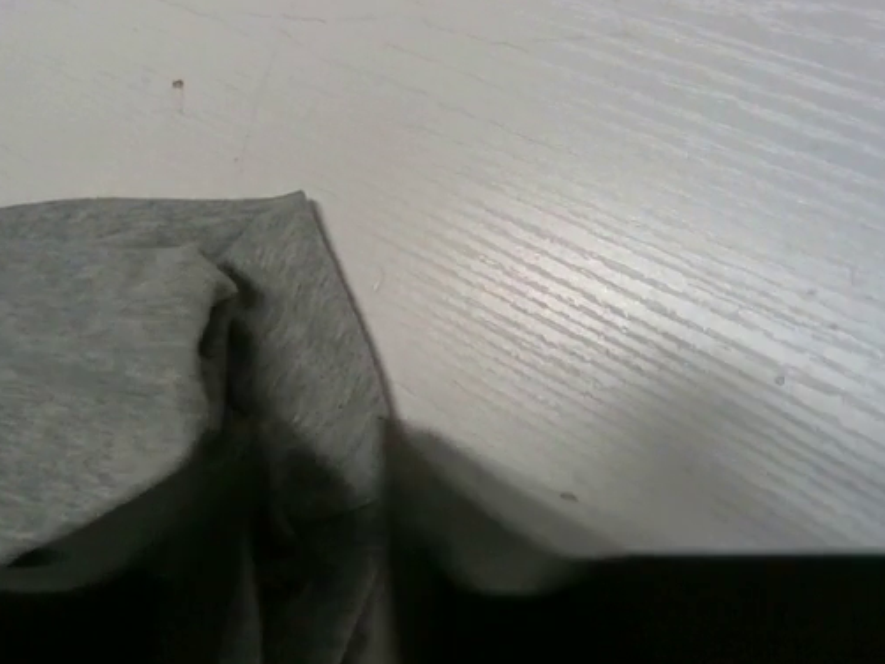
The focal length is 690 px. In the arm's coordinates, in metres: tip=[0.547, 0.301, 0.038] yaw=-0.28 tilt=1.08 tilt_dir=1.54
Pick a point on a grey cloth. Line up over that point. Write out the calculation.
Grey cloth: at (4, 370)
Going straight down, the gripper lands at: (331, 436)
Gap right in the picture ≈ -0.075 m
Gap up in the picture ≈ 0.015 m
Picture right, in the arm's axes = (cos(yaw), sin(yaw)) = (cos(-0.28), sin(-0.28)) = (0.961, -0.276)
Picture up, in the arm's axes = (-sin(yaw), cos(yaw)) = (0.276, 0.961)
Move = gap right * picture right + gap up * picture up = -0.075 * (0.961, -0.276) + 0.015 * (0.276, 0.961) = (-0.068, 0.035) m
New position = tip + move = (0.547, 0.301) + (-0.068, 0.035) = (0.479, 0.336) m
Distance to move = sqrt((-0.068)^2 + 0.035^2) = 0.076 m
Lined up before moving (within 0.02 m)? 0.076 >= 0.02, so no
